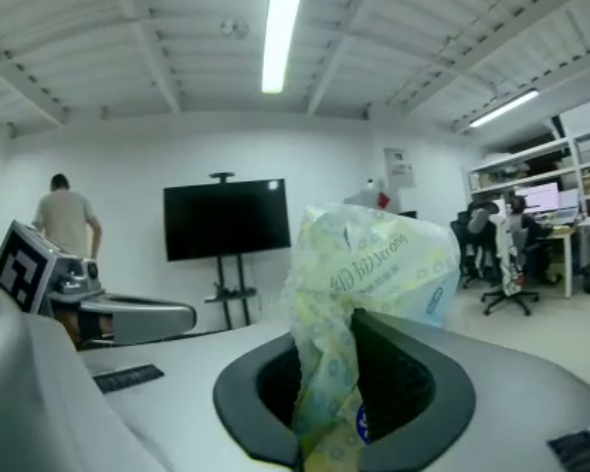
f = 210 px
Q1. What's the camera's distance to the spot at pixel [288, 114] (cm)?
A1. The depth is 455.6 centimeters.

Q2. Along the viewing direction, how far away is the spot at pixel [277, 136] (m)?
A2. Maybe 4.485 meters.

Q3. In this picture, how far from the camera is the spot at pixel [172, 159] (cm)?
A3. 406.3 centimeters or so.

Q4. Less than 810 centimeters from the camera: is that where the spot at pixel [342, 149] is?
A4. Yes.

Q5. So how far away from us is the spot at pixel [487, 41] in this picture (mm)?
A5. Roughly 1935 millimeters.

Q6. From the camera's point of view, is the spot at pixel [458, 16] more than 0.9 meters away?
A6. Yes.

